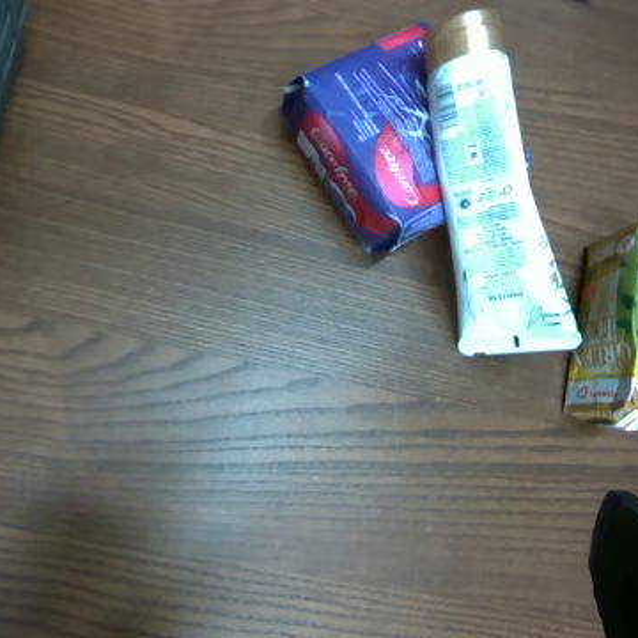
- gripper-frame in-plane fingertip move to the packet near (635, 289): right 9.1 inches, then down 2.9 inches
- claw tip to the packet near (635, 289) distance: 14.4 inches
